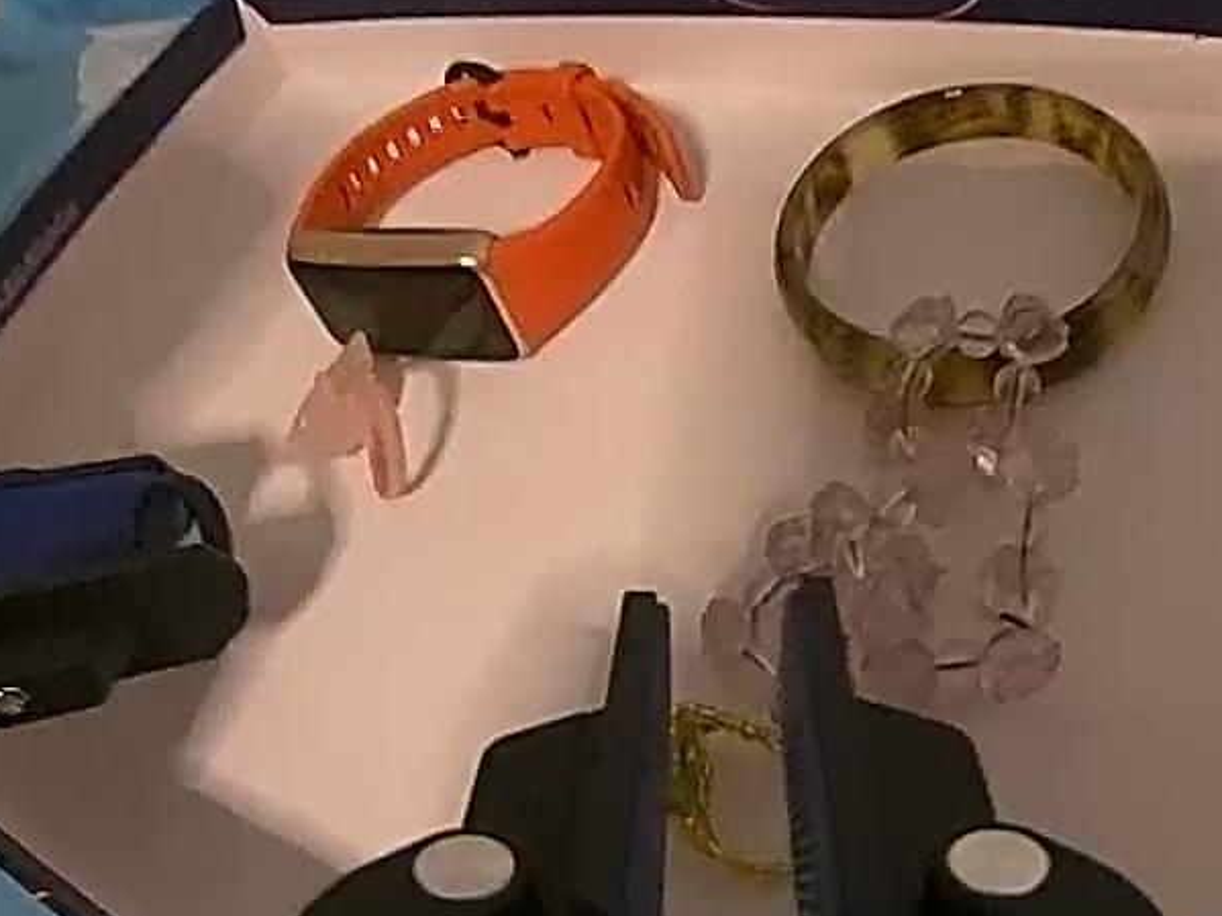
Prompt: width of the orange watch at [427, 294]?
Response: approx. 6.5 cm

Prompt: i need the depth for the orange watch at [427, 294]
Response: approx. 19.7 cm

